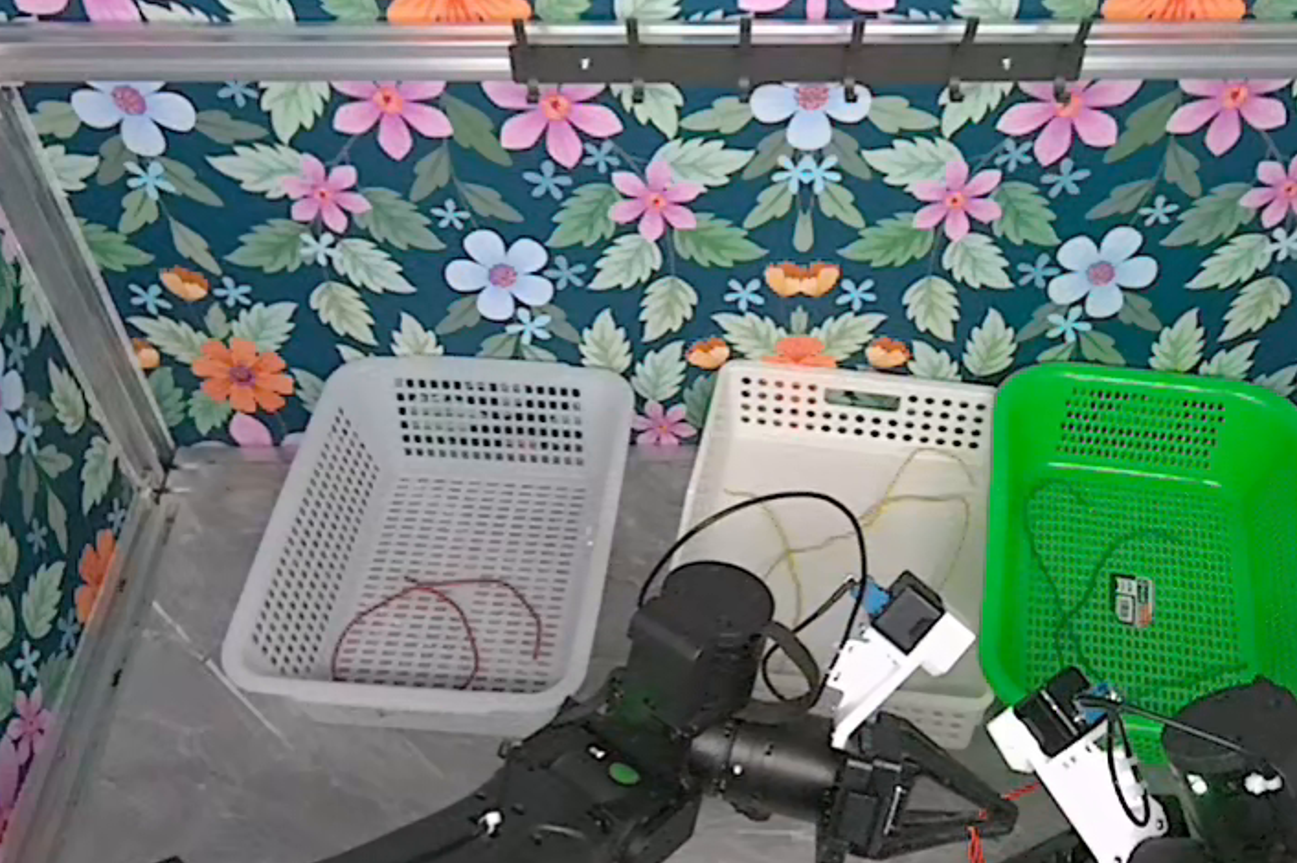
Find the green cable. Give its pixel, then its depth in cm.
(1064, 606), 110.5 cm
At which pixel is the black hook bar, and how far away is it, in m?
(632, 63), 0.934 m
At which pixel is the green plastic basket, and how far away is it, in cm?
(1169, 537), 115.8 cm
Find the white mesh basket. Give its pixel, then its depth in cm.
(445, 535), 115.6 cm
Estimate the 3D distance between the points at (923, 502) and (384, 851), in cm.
72.5
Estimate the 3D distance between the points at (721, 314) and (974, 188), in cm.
23.4
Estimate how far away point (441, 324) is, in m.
1.154
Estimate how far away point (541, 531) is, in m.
1.158
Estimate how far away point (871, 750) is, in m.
0.666
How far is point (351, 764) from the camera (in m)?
1.022
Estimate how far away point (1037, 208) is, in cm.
106.9
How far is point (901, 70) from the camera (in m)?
0.937
